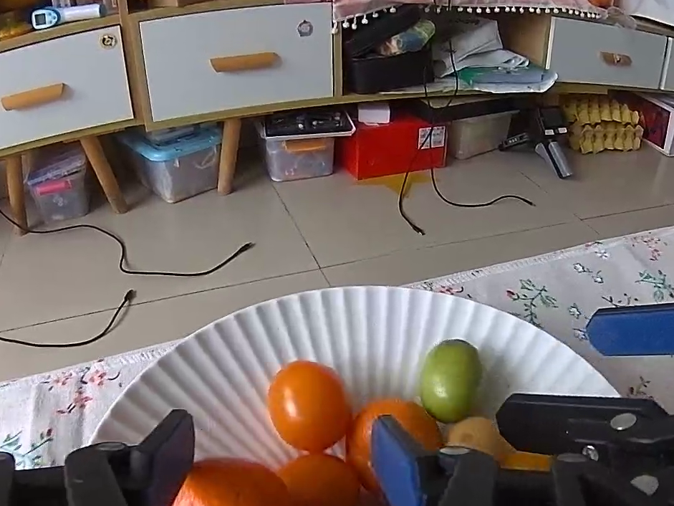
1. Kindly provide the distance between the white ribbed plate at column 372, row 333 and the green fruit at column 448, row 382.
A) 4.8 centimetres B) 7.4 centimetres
A
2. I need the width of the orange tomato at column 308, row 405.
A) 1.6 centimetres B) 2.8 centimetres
B
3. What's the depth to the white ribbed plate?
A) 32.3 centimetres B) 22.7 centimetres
B
